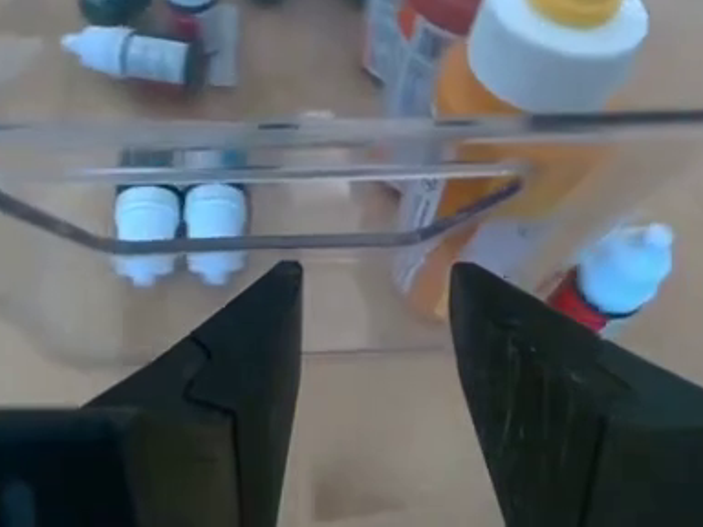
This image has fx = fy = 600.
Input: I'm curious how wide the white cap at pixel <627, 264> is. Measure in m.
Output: 0.025 meters
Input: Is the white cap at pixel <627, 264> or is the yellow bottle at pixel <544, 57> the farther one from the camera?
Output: The white cap
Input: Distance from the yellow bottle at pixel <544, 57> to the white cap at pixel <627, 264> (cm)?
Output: 6.3 centimeters
